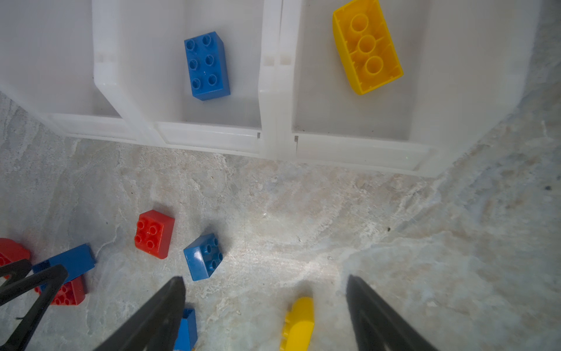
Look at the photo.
Question: Spin the picture a full turn in its own plane. Which side of the blue lego @ 203,46 is the yellow curved plastic brick @ 361,33 on then, right or left?
Answer: Right.

Question: Would at least one of these be false in the camera view: 'the blue lego @ 203,46 is right of the gripper', 'the gripper is left of the blue lego @ 203,46'?
Answer: Yes.

Question: To get closer to the yellow curved plastic brick @ 361,33, which way should the gripper slide sideways in the camera's view, right or left?
Answer: Right.

